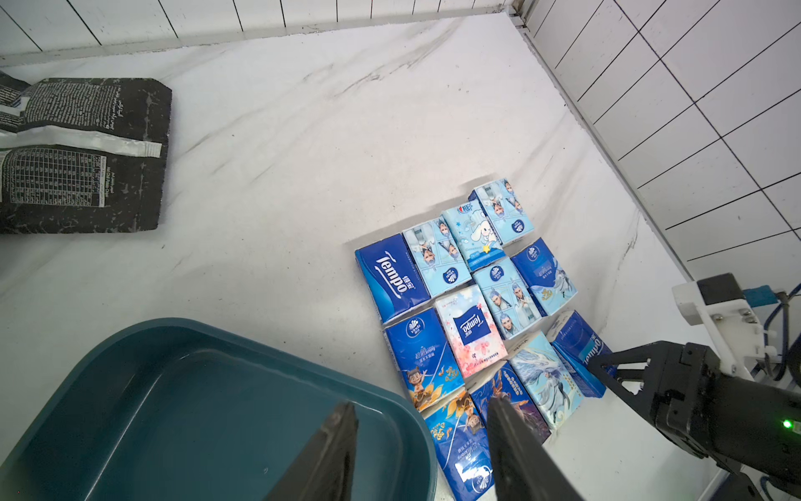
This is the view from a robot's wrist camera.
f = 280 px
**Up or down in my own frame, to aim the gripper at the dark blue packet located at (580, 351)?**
down

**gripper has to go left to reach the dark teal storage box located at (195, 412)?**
Yes.

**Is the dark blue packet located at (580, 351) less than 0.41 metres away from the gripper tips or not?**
Yes.

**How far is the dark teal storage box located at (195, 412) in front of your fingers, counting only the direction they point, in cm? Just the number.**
8.4

